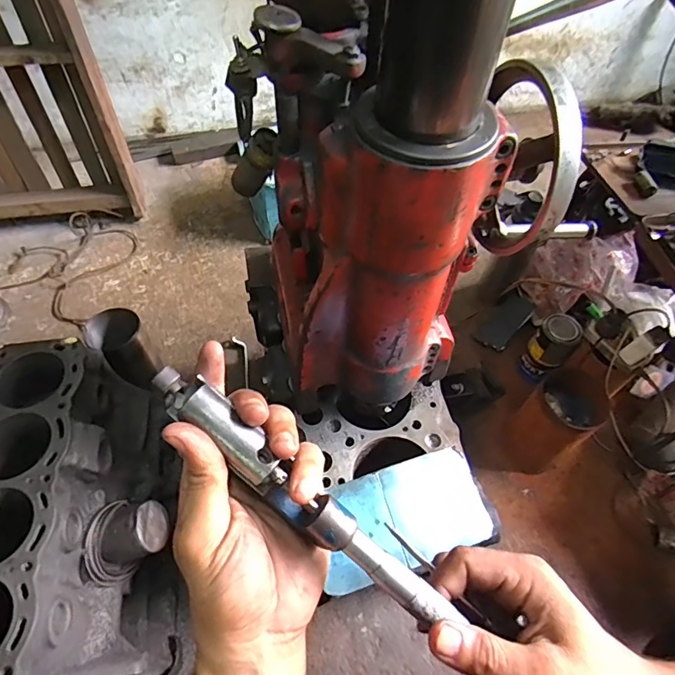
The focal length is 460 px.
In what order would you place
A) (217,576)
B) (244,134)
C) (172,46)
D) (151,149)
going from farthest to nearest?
(151,149), (172,46), (244,134), (217,576)

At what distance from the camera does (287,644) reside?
244 millimetres

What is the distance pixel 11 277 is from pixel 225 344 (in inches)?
21.00

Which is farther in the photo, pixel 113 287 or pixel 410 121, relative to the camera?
pixel 113 287

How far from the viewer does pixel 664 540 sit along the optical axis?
2.441 ft

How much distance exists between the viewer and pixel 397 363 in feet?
1.43

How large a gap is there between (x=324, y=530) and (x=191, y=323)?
833 mm

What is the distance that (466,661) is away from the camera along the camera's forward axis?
0.23m

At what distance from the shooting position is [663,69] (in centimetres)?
147.5

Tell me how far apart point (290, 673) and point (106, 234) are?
1128 mm

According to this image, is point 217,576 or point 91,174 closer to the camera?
point 217,576

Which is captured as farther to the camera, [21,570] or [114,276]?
[114,276]

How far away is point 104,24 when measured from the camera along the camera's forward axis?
111.2 cm

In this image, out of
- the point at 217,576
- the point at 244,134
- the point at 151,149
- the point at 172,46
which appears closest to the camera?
the point at 217,576

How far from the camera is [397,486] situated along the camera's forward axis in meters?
0.50

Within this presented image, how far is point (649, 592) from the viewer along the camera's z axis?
28.18 inches

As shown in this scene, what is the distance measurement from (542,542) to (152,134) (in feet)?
4.59

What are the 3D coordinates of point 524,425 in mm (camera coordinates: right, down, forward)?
(306, 144, 756)

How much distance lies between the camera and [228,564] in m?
0.22

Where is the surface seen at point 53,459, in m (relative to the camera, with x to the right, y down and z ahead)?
(-0.338, 0.145, 0.550)

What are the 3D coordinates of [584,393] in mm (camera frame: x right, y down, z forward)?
(392, 88, 735)

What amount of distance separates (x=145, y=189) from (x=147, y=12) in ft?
1.34

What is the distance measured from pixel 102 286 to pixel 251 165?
28.59 inches
